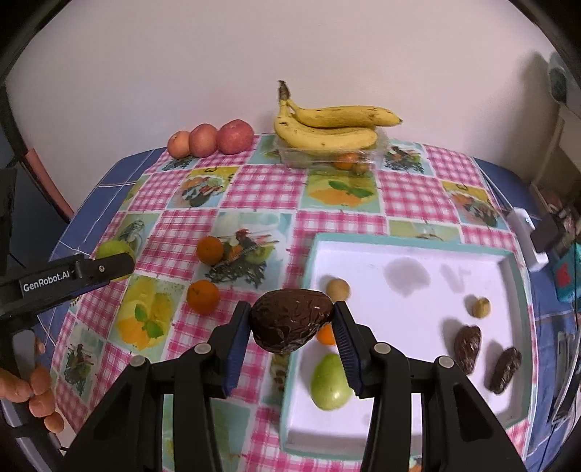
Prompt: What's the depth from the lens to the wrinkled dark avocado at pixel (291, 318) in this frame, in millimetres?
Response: About 105 millimetres.

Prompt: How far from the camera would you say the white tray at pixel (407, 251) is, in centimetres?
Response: It's about 24.1 centimetres away.

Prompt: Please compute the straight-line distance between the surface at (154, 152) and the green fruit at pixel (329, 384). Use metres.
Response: Straight line: 0.698 metres.

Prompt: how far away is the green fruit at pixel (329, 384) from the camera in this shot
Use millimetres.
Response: Around 155 millimetres.

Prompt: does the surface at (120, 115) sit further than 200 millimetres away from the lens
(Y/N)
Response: Y

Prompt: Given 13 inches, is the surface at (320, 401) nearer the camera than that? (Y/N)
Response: Y

